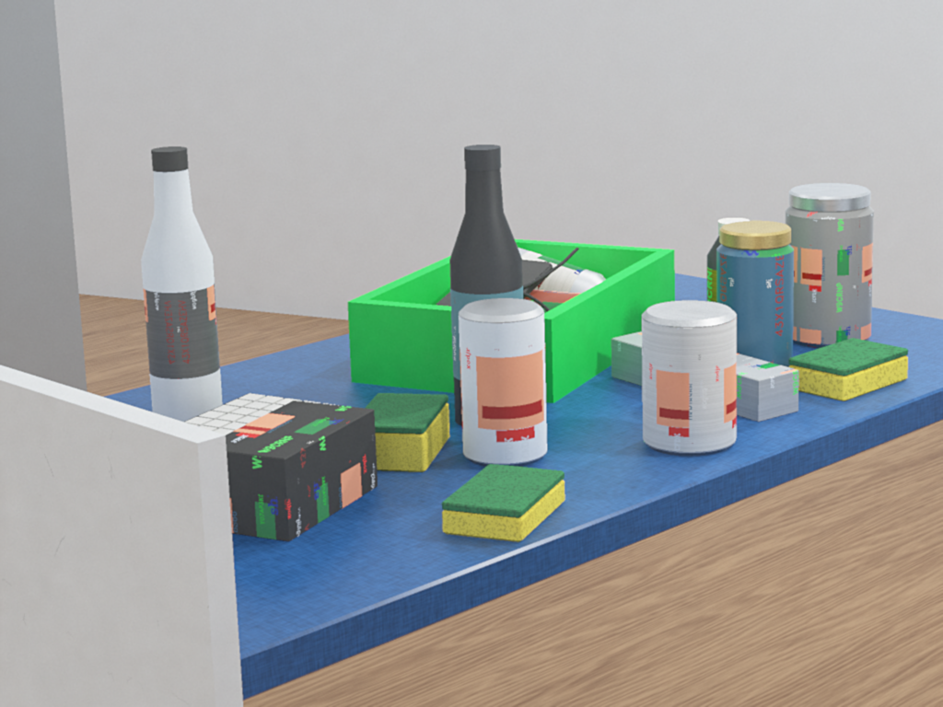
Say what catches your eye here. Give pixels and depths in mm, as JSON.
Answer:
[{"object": "sponge", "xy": [409, 430], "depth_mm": 1530}, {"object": "jar", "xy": [758, 287], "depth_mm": 1707}]

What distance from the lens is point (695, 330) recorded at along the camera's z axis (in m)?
1.527

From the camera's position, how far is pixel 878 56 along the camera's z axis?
4060 mm

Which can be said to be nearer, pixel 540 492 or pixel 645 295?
pixel 540 492

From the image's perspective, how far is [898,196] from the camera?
411.2cm

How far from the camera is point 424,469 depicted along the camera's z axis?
5.043ft

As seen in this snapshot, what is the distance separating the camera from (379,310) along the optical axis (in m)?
1.767

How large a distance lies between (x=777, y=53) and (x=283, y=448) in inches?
115.93

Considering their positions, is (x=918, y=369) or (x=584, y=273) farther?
(x=584, y=273)

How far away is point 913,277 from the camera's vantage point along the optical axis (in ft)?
13.577

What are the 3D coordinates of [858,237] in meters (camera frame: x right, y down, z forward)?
(0.358, -0.108, 1.832)

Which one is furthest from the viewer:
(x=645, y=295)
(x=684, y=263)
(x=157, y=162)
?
(x=684, y=263)

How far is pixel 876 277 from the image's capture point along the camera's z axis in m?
4.176

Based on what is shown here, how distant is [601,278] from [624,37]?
2.451m

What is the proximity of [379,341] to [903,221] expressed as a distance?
2554 millimetres

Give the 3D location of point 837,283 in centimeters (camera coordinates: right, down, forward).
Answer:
(33.9, -6.4, 183.7)

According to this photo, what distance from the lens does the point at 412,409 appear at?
1.577 metres

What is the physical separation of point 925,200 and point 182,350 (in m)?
2.707
